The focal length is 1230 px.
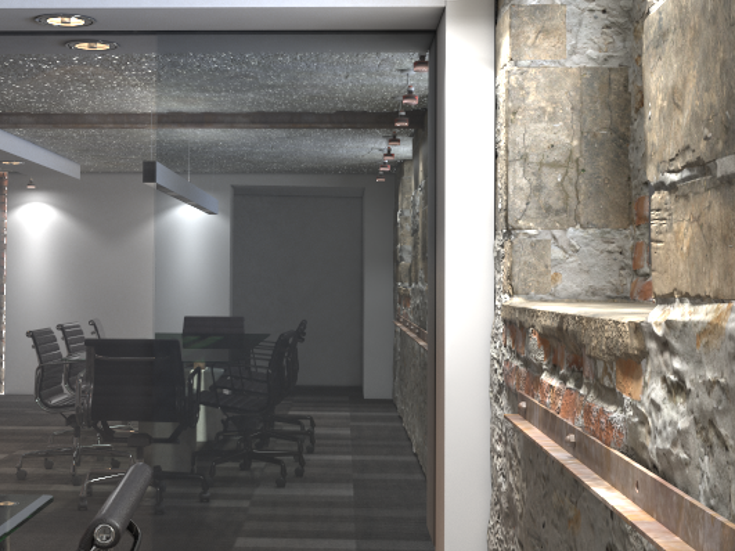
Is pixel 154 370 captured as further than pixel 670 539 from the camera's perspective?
Yes

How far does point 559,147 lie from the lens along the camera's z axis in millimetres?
3624

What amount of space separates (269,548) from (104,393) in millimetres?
796

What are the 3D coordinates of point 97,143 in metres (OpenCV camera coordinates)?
(-0.97, -0.47, 4.33)

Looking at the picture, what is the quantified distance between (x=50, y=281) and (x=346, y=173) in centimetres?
113

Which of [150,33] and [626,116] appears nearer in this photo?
[626,116]

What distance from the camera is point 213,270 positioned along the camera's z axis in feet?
14.2

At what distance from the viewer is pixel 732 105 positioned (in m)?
1.54

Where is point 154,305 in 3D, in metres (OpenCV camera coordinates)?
(-0.75, 0.11, 4.31)

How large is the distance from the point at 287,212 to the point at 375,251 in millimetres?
341

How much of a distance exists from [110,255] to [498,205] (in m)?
1.44

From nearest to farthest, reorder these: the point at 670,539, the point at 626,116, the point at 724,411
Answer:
1. the point at 724,411
2. the point at 670,539
3. the point at 626,116

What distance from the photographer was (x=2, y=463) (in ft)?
14.2

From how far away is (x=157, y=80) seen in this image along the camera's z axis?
14.1 feet

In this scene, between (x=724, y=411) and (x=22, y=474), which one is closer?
(x=724, y=411)

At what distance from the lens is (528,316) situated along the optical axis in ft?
10.1

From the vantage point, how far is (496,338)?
384cm

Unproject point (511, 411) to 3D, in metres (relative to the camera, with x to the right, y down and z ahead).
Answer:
(0.40, 0.38, 3.46)

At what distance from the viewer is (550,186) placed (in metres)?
3.63

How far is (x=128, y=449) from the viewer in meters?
4.33

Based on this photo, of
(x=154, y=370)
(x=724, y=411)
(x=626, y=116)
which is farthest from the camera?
(x=154, y=370)

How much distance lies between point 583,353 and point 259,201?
2.08 m

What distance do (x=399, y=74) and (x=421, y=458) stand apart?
4.43 ft
